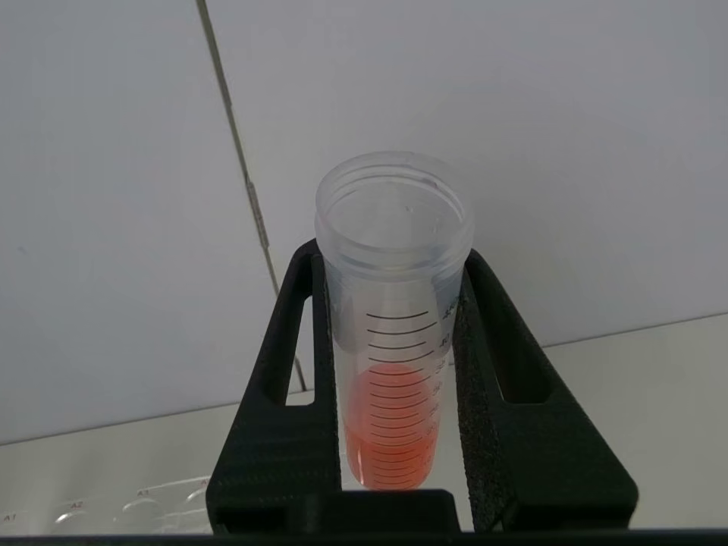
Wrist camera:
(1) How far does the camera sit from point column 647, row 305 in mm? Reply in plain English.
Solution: The depth is 400 millimetres.
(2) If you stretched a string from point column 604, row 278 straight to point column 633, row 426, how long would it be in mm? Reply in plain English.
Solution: That's roughly 113 millimetres.
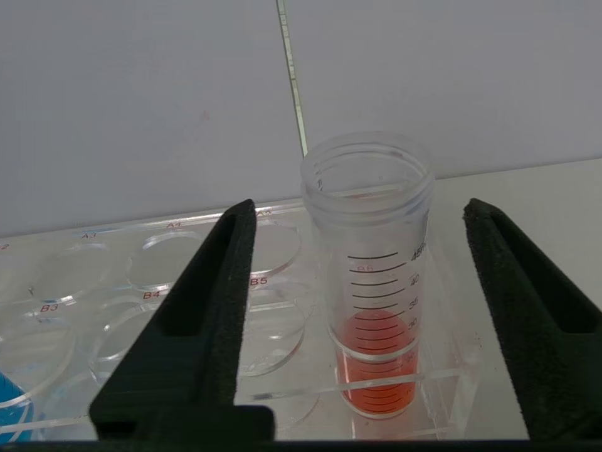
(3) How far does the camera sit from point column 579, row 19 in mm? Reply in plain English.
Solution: The depth is 215 millimetres.
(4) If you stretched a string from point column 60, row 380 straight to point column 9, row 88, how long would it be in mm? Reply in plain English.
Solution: That's roughly 166 millimetres.
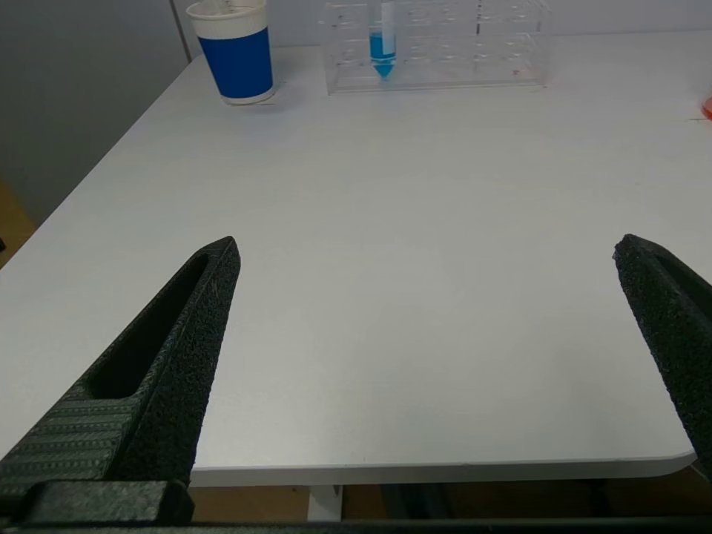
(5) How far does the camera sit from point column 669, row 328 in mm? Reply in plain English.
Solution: The depth is 92 millimetres.
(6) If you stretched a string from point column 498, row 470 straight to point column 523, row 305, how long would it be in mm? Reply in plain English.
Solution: That's roughly 100 millimetres.
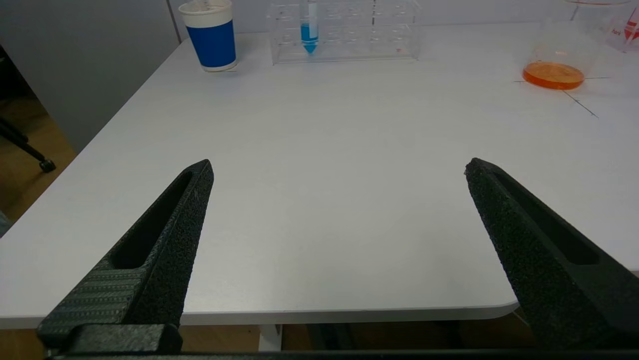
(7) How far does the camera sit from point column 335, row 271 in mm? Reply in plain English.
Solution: The depth is 238 millimetres.
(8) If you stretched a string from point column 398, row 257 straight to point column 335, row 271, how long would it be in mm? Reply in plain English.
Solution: That's roughly 49 millimetres.
